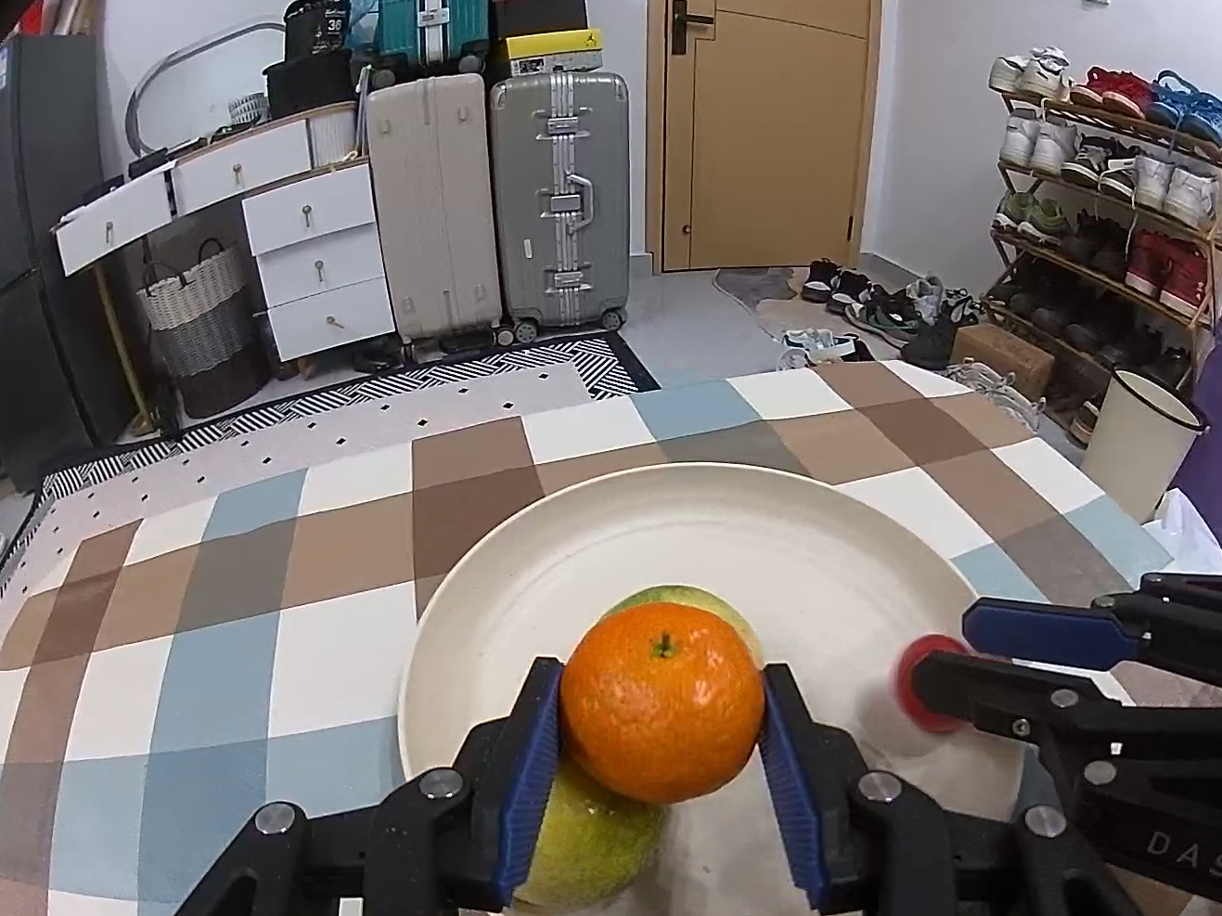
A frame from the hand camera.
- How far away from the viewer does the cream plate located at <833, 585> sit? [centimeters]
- 21.8 cm.
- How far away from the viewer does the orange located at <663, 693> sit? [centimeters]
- 9.7 cm.
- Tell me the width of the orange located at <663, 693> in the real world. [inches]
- 1.5 in.
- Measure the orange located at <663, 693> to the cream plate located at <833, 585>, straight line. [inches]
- 5.5 in.
